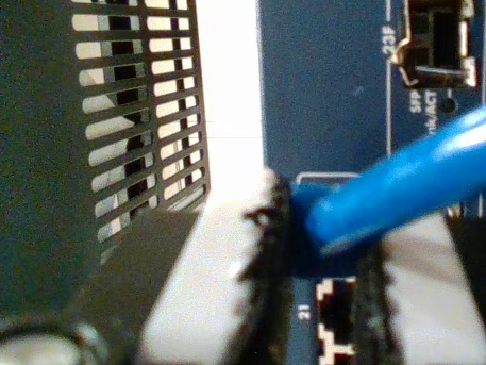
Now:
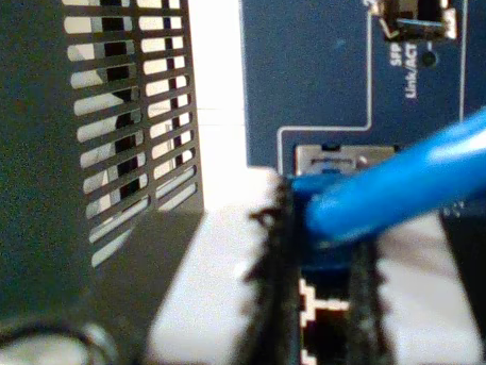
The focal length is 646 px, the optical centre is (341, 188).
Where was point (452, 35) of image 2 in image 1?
[472, 83]
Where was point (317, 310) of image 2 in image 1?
[336, 355]
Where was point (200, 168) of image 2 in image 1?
[209, 187]
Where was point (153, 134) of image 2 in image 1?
[163, 155]
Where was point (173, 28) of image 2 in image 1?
[183, 49]
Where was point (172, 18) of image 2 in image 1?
[182, 39]
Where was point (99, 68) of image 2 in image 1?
[109, 92]
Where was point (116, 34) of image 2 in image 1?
[126, 58]
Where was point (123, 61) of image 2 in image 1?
[133, 84]
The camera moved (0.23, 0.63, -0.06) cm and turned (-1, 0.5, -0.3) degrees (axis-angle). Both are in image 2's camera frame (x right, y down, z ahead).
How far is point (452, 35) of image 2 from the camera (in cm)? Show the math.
Same point in image 1: (472, 83)
Lens distortion: small
Without the rotation = (472, 83) rotated by (1, -0.5, 0.3) degrees = (467, 72)
Parallax in y = 72 - 35 = 37 px
Pixels from centre = 72 - 188 = -116 px
Depth = (focal length · move down - pixels from centre · move ahead) / parallax = (646 · 0.63 - (-116) · (-0.06)) / 37 = (406.98 - 6.96) / 37 = 400.02 / 37 = 10.8 cm
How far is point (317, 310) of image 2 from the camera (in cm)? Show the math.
Same point in image 1: (336, 355)
Lens distortion: small
Without the rotation = (336, 355) rotated by (1, -0.5, 0.3) degrees = (330, 343)
Parallax in y = 343 - 310 = 33 px
Pixels from centre = 343 - 188 = 155 px
Depth = (focal length · move down - pixels from centre · move ahead) / parallax = (646 · 0.63 - 155 · (-0.06)) / 33 = (406.98 - (-9.3)) / 33 = 416.28 / 33 = 12.6 cm
